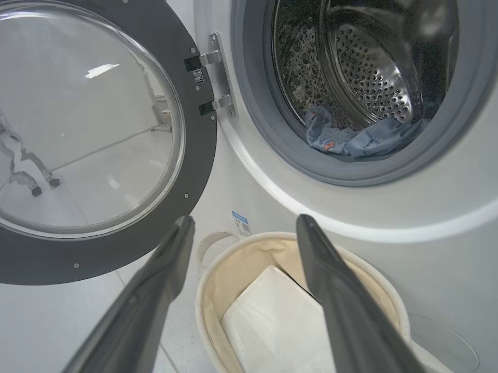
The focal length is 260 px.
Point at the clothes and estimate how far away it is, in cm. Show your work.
Pixel: (355, 142)
Edge pixels: (307, 128), (407, 140)
Size in the image = √((407 − 307)² + (140 − 128)²) = 101 px
Physical size ≈ 15.9 cm
Depth = focal length × physical size ÷ size in the image = 260 × 15.9 ÷ 101 = 40.9 cm
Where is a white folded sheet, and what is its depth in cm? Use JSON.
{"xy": [273, 320], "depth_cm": 44.0}
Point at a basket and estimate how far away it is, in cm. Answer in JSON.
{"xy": [231, 269], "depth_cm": 45.9}
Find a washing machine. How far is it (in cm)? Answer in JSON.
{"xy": [486, 233], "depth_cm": 24.3}
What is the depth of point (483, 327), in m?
0.289
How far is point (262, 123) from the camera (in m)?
0.443
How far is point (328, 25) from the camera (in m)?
0.564
